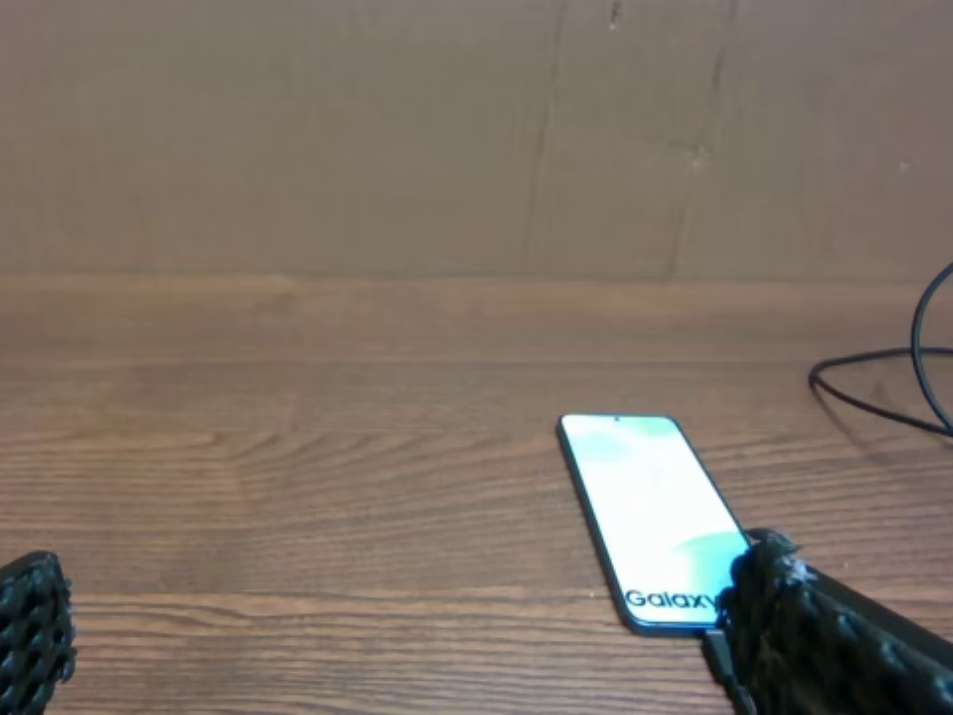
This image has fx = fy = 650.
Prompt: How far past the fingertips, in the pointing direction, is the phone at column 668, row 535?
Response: roughly 18.3 cm

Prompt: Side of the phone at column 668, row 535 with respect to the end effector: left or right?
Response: right

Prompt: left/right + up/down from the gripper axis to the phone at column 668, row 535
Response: 14.6 cm to the right, 15.2 cm down

